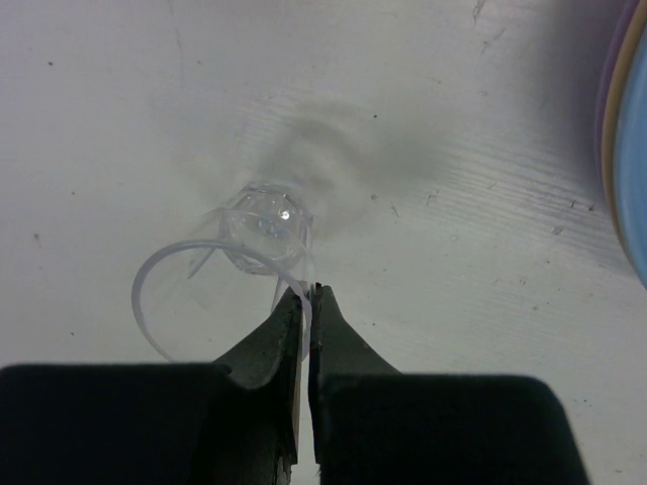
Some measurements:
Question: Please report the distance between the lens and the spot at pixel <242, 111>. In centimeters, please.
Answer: 18.3

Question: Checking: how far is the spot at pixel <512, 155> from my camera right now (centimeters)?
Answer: 16.6

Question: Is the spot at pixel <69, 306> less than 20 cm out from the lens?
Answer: No

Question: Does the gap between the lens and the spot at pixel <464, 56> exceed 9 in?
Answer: No

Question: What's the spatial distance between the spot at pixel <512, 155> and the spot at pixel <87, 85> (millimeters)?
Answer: 204

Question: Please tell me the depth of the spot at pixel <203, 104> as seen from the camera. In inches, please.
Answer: 7.3

